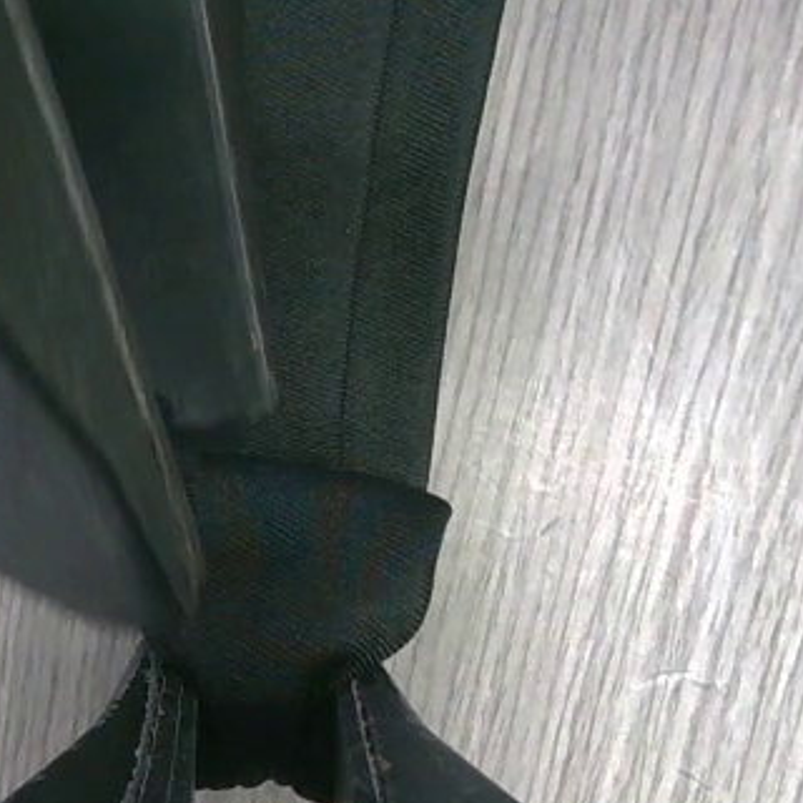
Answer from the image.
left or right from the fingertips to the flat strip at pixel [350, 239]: right
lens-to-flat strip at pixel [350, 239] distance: 135 mm
